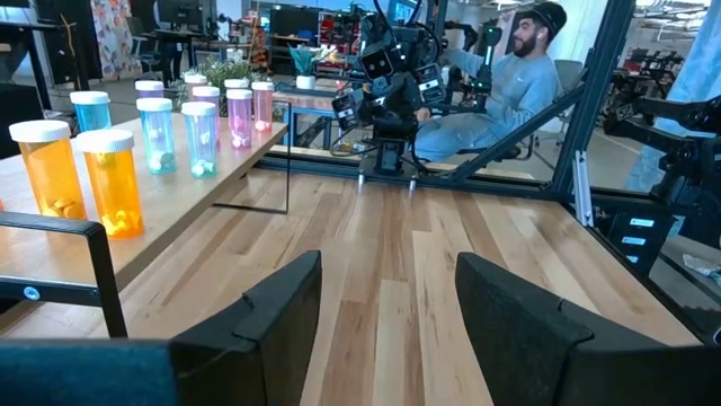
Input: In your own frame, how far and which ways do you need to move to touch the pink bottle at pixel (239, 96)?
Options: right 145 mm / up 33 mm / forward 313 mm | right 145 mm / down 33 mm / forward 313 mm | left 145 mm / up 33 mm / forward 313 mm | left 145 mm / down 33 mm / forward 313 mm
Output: left 145 mm / up 33 mm / forward 313 mm
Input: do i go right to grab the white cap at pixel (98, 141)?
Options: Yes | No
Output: No
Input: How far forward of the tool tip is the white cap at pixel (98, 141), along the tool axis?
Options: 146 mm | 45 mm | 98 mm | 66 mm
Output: 98 mm
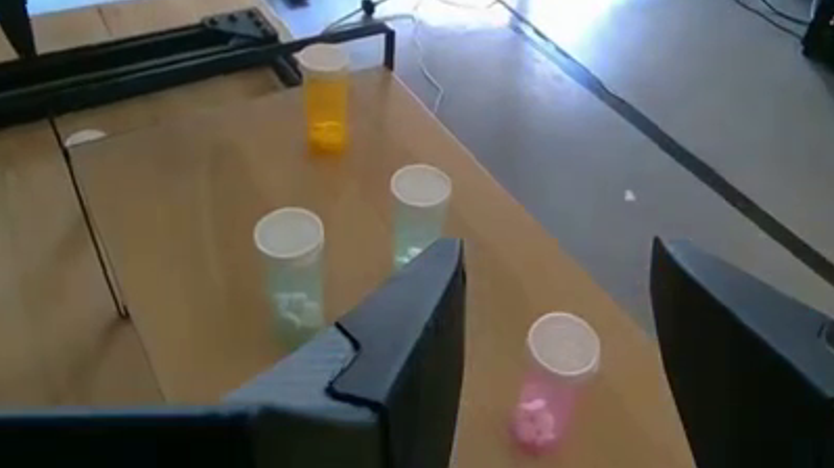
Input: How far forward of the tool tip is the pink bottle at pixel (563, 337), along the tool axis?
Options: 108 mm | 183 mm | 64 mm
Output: 108 mm
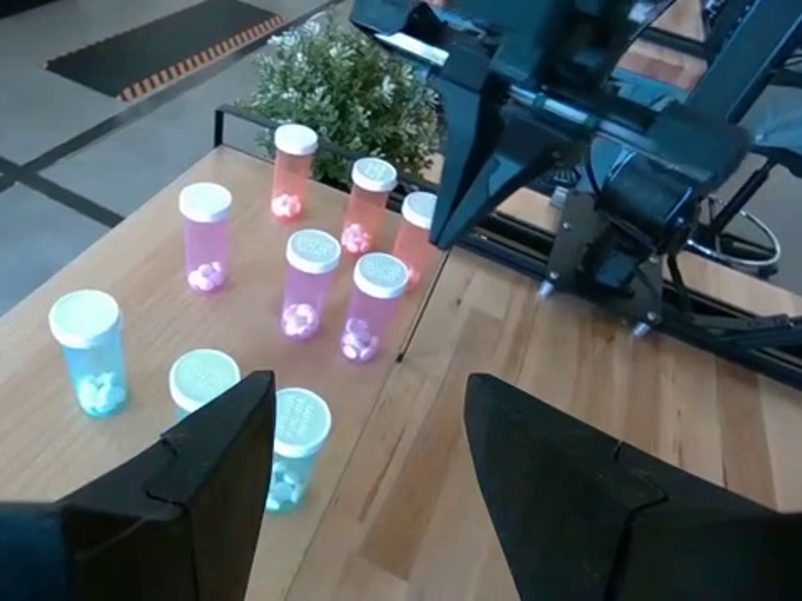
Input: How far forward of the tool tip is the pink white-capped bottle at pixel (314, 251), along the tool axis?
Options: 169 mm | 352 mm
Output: 169 mm
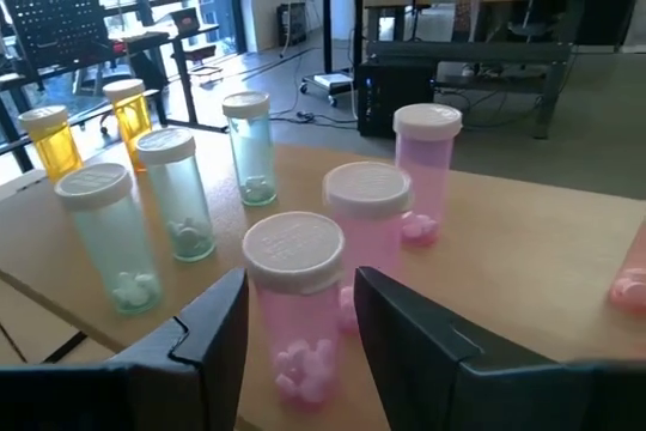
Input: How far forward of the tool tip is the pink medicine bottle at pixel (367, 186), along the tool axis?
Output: 15 mm
